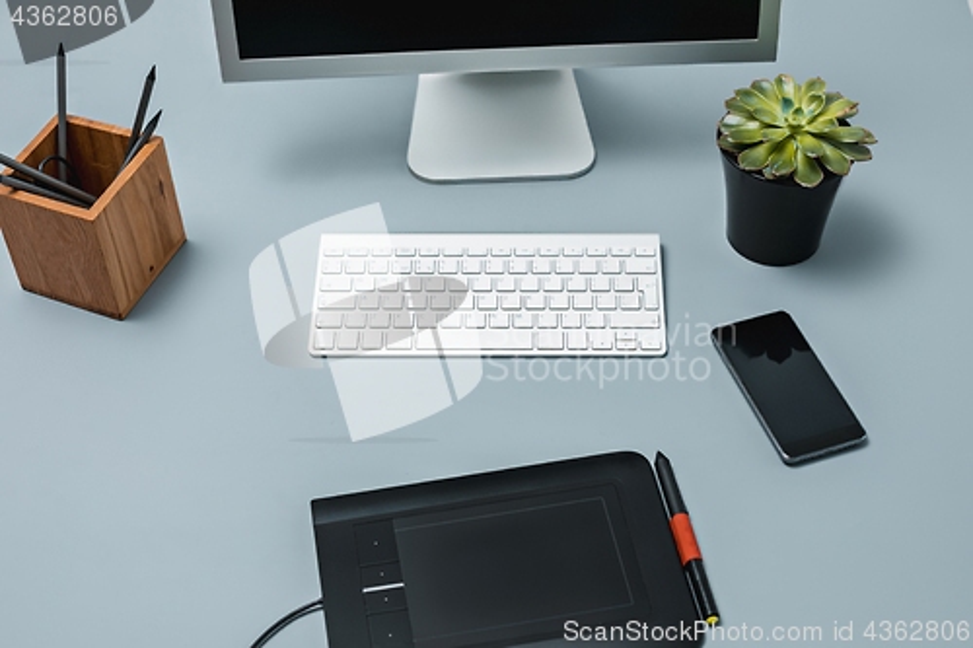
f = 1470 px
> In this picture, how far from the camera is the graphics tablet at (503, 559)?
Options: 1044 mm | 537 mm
1044 mm
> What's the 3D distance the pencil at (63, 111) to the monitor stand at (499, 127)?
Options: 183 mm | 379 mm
379 mm
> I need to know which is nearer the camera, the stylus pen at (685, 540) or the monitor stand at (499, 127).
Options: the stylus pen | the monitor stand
the stylus pen
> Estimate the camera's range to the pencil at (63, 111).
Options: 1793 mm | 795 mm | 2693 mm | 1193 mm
1193 mm
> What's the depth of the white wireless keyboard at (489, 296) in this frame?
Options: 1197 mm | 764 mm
1197 mm
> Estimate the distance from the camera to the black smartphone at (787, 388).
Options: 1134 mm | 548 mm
1134 mm
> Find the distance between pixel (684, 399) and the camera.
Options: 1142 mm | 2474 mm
1142 mm
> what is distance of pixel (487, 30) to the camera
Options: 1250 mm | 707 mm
1250 mm
